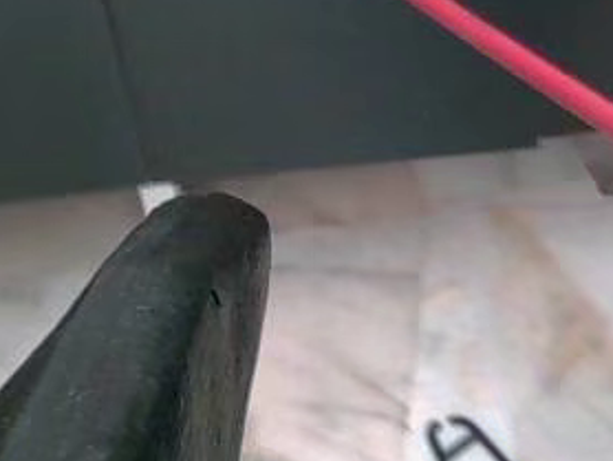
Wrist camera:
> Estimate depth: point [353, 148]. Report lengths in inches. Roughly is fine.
33 in.
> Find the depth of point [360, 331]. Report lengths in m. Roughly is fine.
0.99 m.
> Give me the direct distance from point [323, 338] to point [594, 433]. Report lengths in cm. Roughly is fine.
30 cm.
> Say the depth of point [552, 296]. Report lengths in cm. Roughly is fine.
100 cm.
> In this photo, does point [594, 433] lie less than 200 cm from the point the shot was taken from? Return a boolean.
True
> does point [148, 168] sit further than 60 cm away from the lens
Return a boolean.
True
